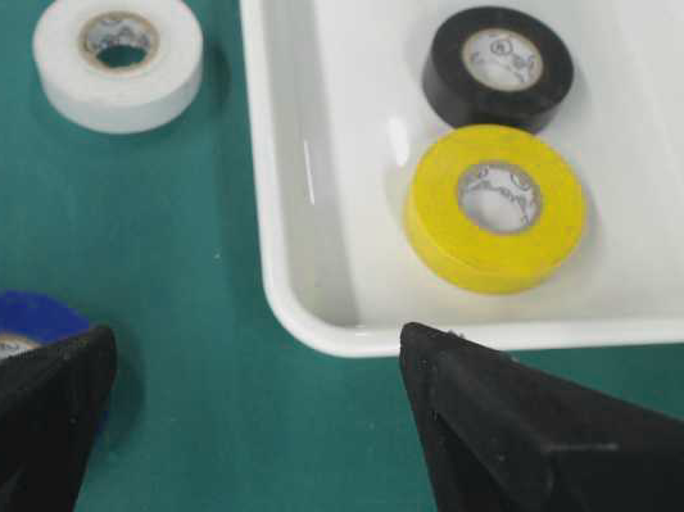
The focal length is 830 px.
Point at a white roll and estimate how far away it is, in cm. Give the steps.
Location: (137, 96)
Opposite edges: (37, 66), (200, 66)
Size in pixels = 200 - 37 = 163 px
Physical size ≈ 7.2 cm
Distance from the camera = focal length × physical size / size in pixels = 830 × 7.2 / 163 = 36.7 cm
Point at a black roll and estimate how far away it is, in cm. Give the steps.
Location: (497, 69)
Opposite edges: (427, 63), (573, 73)
Size in pixels = √((573 - 427)² + (73 - 63)²) = 146 px
Physical size ≈ 6.8 cm
Distance from the camera = focal length × physical size / size in pixels = 830 × 6.8 / 146 = 38.7 cm
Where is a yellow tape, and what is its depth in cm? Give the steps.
Location: (480, 259)
Opposite edges: (421, 162), (565, 258)
Size in pixels = √((565 - 421)² + (258 - 162)²) = 173 px
Physical size ≈ 7.2 cm
Distance from the camera = focal length × physical size / size in pixels = 830 × 7.2 / 173 = 34.5 cm
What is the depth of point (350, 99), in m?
0.395
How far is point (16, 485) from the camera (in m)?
0.125
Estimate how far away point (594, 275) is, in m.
0.363
